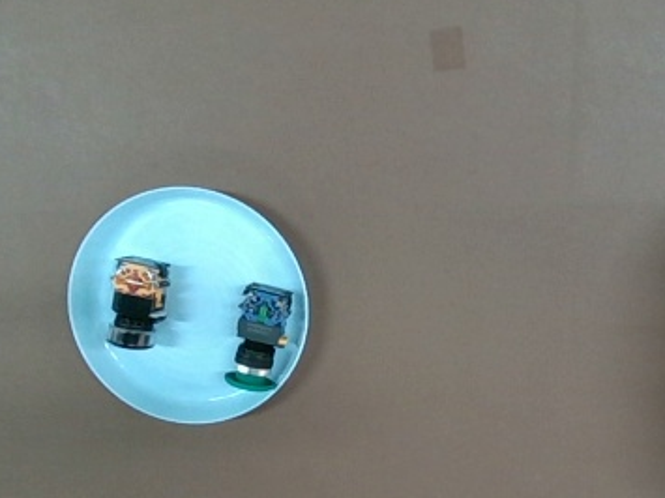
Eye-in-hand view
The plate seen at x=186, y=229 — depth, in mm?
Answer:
582mm
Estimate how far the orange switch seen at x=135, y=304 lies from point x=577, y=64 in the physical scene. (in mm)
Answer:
377mm
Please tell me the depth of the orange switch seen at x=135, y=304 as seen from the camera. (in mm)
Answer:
567mm
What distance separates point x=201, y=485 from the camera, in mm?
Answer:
607mm
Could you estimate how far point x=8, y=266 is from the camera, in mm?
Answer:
606mm
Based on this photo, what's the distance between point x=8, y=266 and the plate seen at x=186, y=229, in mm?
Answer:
149mm
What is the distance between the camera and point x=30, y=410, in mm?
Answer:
618mm
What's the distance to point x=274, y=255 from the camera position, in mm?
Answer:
574mm
